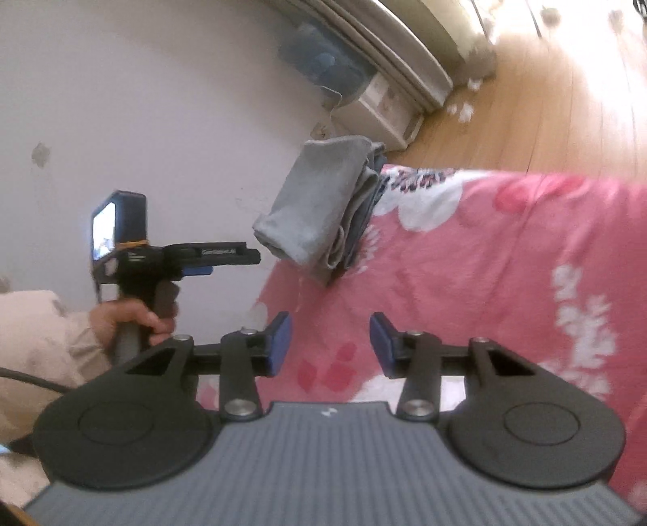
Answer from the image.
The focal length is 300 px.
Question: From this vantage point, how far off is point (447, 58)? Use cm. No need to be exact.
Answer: About 129 centimetres

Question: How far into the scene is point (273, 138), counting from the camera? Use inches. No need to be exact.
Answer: About 51 inches

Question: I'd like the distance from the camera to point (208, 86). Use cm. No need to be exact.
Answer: About 109 centimetres

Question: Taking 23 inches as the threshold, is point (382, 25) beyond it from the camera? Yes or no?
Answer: Yes

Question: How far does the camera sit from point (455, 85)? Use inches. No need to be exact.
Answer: About 50 inches

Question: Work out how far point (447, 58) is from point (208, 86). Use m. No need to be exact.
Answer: About 1.21 metres

